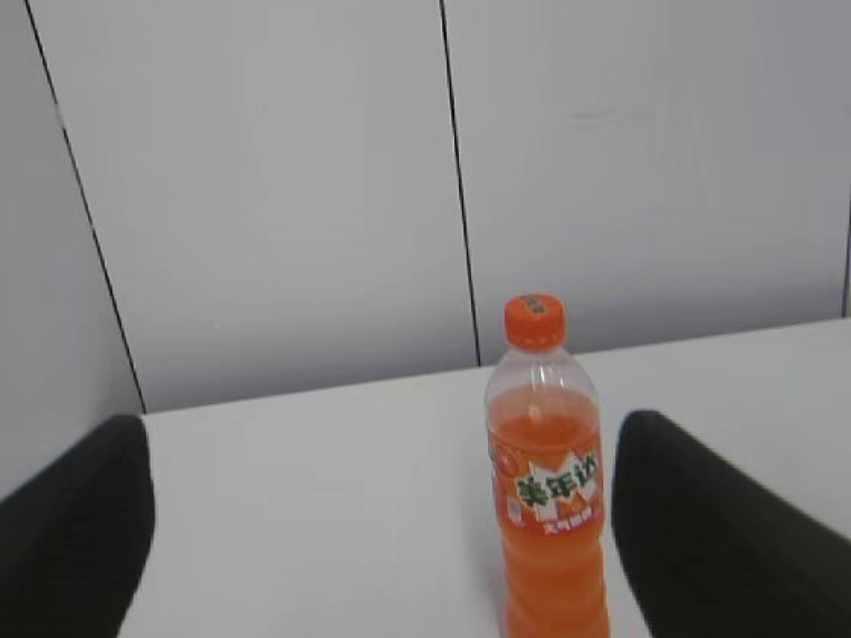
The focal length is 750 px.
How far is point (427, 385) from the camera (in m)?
0.752
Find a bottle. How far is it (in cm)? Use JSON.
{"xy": [541, 401], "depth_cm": 38.0}
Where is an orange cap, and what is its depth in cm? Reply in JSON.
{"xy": [535, 318], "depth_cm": 37.3}
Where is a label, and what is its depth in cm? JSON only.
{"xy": [549, 494], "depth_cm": 38.7}
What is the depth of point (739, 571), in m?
0.083
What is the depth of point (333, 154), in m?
0.770
